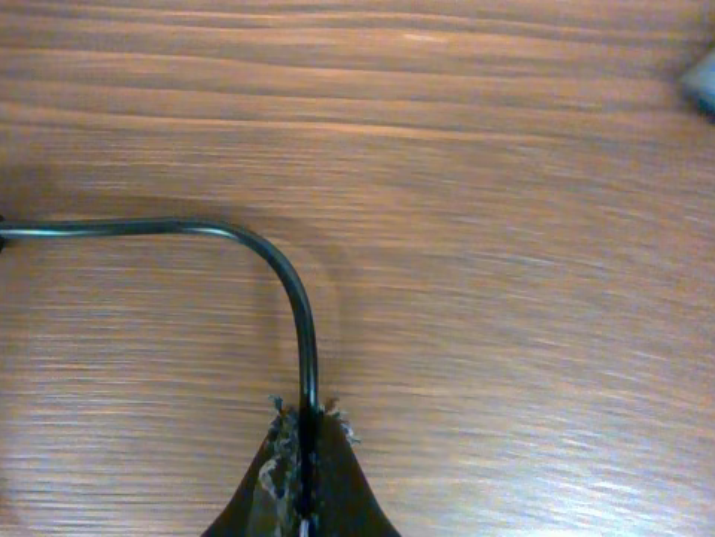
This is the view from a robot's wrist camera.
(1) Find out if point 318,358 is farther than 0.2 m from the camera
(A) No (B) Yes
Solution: A
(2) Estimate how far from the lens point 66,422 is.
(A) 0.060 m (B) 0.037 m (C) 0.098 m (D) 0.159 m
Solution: C
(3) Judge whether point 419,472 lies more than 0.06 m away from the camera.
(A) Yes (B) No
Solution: A
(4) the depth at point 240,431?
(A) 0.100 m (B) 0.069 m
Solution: A
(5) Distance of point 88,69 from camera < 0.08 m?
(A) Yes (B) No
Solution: B
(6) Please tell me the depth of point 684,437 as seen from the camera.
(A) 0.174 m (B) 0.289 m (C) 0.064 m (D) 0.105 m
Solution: D
